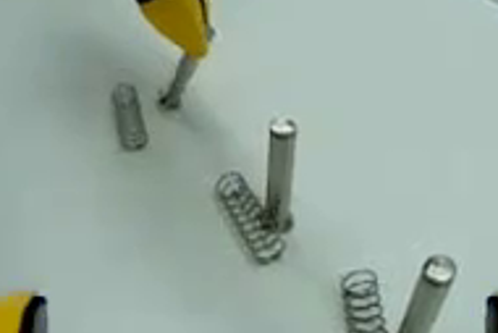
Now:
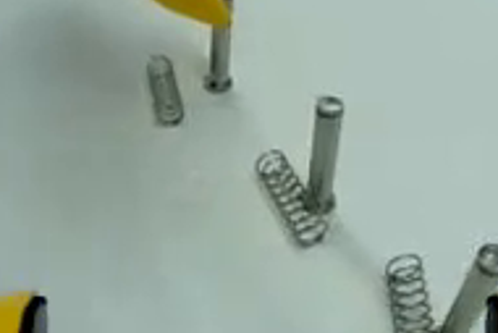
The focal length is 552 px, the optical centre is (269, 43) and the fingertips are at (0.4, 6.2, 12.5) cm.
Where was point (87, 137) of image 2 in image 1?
[54, 160]
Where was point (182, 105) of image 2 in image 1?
[145, 131]
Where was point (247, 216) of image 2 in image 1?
[209, 234]
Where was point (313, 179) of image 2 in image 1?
[270, 199]
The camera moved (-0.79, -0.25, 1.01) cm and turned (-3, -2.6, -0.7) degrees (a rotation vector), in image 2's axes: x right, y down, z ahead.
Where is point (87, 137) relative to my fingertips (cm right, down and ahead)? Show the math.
In image 1: (54, 160)
Lens distortion: too large to triangulate
Depth ≈ 28.1 cm
Right of the camera ≈ -9.7 cm
Down from the camera ≈ 5.0 cm
From the fingertips = (right, down, depth) - fingertips = (-9.7, 5.0, 28.1) - (0.4, 6.2, 12.5) = (-10.1, -1.2, 15.6) cm
Would the fingertips close on that exact spot? no
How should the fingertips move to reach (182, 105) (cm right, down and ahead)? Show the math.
In image 1: (145, 131)
Lens distortion: too large to triangulate
Depth ≈ 31.0 cm
Right of the camera ≈ -5.0 cm
Down from the camera ≈ 3.6 cm
From the fingertips = (right, down, depth) - fingertips = (-5.0, 3.6, 31.0) - (0.4, 6.2, 12.5) = (-5.4, -2.6, 18.5) cm
Would the fingertips close on that exact spot? no
